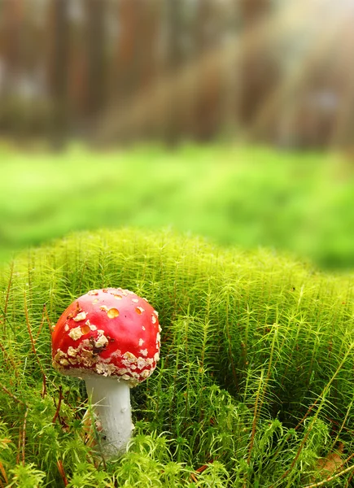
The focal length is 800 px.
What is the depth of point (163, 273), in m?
0.537
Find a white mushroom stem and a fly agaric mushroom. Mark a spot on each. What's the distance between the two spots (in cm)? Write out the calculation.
White mushroom stem: at (111, 411), depth ≈ 43.4 cm
Fly agaric mushroom: at (109, 353), depth ≈ 40.6 cm
Offset in the image plane ≈ 3.5 cm
Depth offset = 43.4 - 40.6 = 2.8 cm
Distance = √(offset in the image plane² + depth offset²) = √(3.5² + 2.8²) = 4.5 cm
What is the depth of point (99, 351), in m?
0.405
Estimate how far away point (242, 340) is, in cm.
48.5
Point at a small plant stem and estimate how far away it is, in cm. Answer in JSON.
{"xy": [34, 346], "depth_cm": 47.9}
